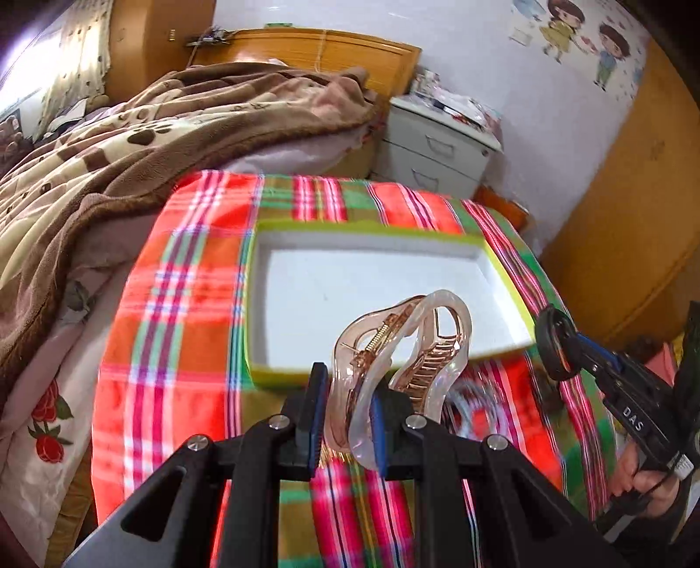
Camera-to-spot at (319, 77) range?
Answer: 77.8 centimetres
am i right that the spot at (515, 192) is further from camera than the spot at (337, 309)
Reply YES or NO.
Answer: YES
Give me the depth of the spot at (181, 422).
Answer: 14.8 centimetres
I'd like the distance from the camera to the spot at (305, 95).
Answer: 77.0 centimetres
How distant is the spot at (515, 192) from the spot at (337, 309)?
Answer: 136.7 centimetres
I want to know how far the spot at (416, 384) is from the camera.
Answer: 12.7 centimetres
